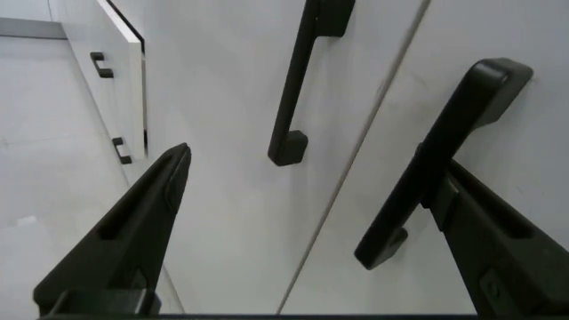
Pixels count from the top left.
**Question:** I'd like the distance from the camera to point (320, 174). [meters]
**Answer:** 0.165m from the camera.

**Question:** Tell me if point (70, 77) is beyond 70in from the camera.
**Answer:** no

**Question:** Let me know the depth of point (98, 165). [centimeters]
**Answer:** About 93.3cm.

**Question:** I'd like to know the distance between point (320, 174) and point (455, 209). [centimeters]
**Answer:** About 8.1cm apart.

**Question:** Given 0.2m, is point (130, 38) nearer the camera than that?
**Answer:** no

